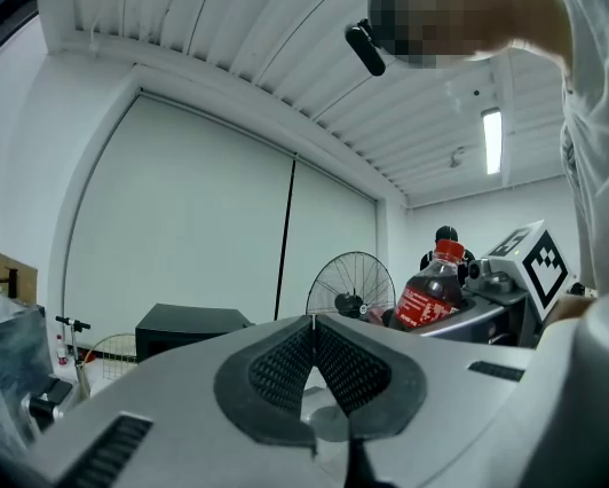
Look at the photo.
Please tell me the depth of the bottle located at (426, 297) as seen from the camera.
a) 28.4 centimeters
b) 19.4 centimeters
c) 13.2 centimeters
c)
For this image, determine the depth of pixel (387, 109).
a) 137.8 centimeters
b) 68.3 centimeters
a)
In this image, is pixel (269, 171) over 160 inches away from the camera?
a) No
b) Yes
a)
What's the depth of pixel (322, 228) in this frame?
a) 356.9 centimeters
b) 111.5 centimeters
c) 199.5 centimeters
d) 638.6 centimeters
c)
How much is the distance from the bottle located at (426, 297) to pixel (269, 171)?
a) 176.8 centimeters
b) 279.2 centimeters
a)
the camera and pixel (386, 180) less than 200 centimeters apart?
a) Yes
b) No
b)
